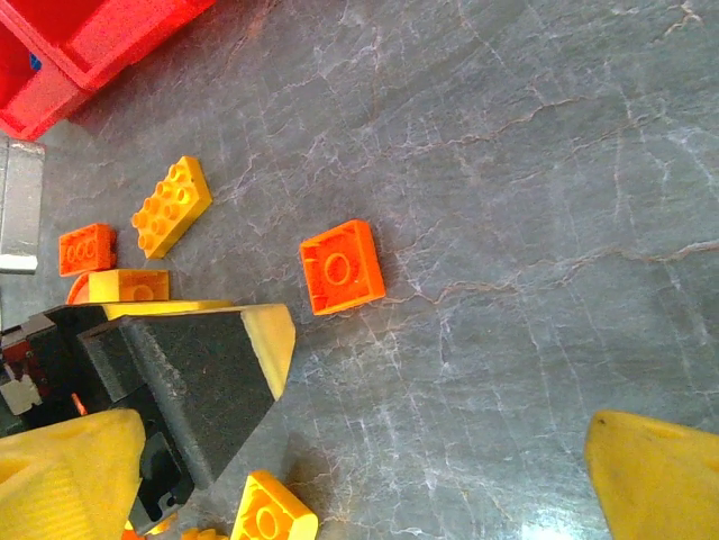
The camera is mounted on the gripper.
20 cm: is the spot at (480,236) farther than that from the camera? no
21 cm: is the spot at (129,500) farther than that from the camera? no
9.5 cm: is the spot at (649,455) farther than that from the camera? no
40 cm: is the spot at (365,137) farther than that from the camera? no
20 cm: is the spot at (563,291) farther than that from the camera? no
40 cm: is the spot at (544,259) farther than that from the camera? no
